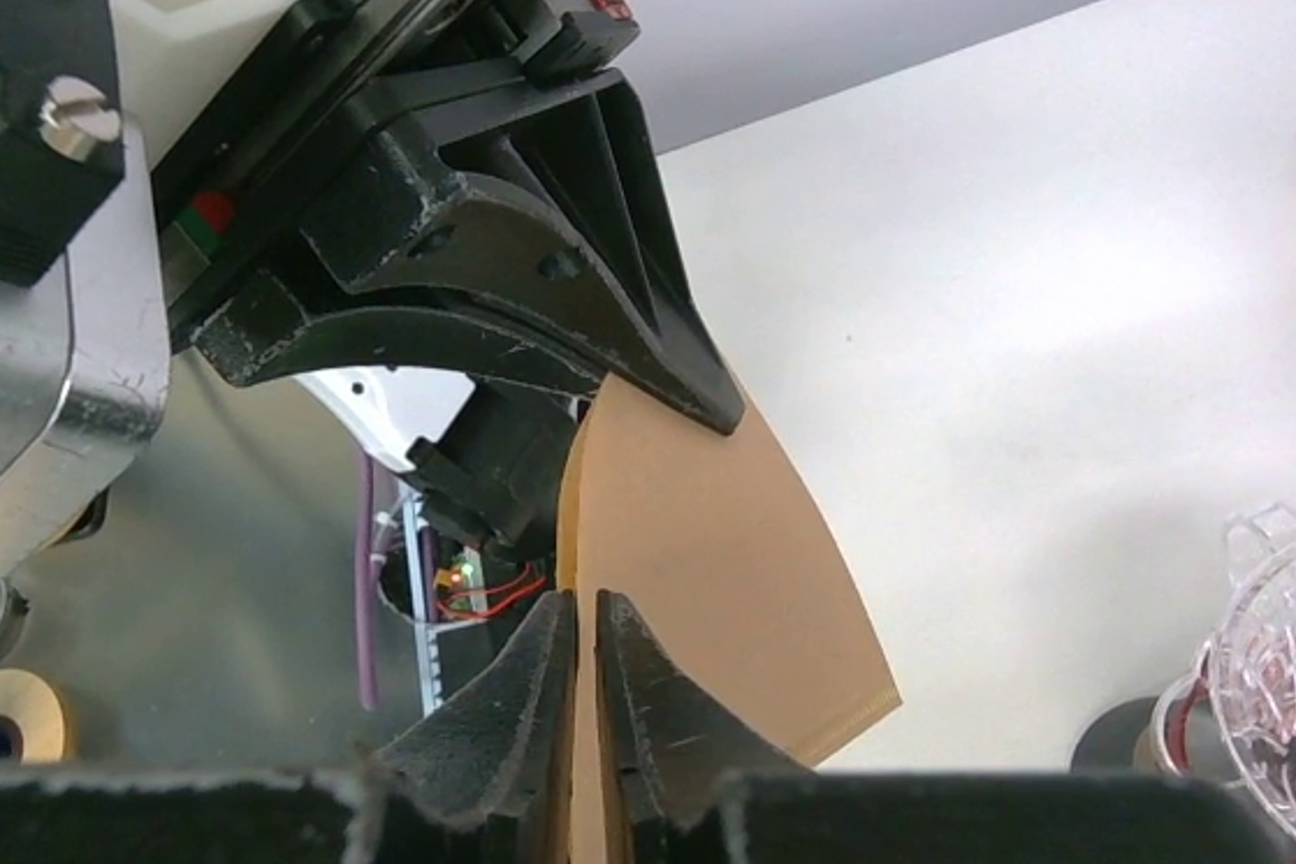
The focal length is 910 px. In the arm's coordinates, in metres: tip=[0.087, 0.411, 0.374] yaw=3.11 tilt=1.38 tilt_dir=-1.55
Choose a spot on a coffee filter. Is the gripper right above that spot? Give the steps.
Coffee filter: pixel (731, 559)
Going straight down, the gripper lands at: (768, 859)
Offset right in the picture ≈ 0.020 m, ignoring height (the point only appears left of the landing spot because of the viewpoint)
Offset up in the picture ≈ 0.030 m
Picture right, in the arm's axes = (cos(yaw), sin(yaw)) = (cos(3.11), sin(3.11)) = (-1.000, 0.032)
Picture up, in the arm's axes = (-sin(yaw), cos(yaw)) = (-0.032, -1.000)
Move = offset right × picture right + offset up × picture up = 0.020 × (-1.000, 0.032) + 0.030 × (-0.032, -1.000) = (-0.021, -0.029) m
Target = tip + move = (0.087, 0.411) + (-0.021, -0.029) = (0.066, 0.382) m
Distance to move = √((-0.021)² + (-0.029)²) = 0.036 m
Lined up (within 0.02 m)? 0.036 ≥ 0.02, so no
